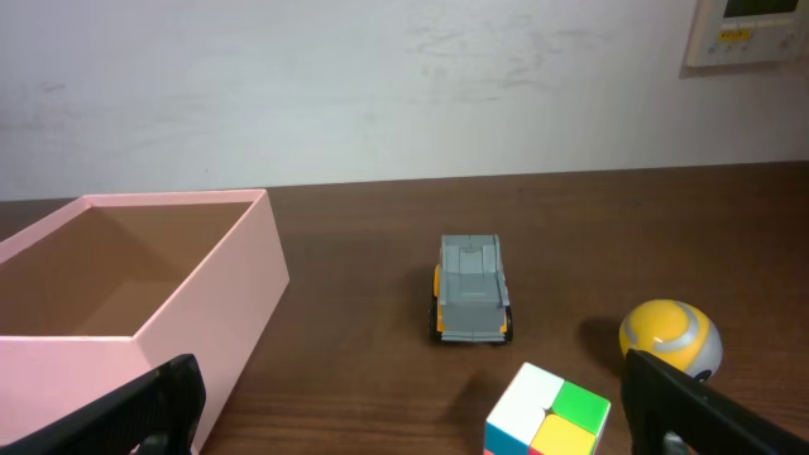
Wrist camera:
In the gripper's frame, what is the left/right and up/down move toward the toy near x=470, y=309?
4.8 cm to the right and 10.1 cm down.
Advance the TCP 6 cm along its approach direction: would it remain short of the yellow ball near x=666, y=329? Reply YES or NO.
YES.
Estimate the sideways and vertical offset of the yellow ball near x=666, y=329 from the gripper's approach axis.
17.0 cm to the right and 9.8 cm down.
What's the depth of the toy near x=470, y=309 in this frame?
28.6 cm.
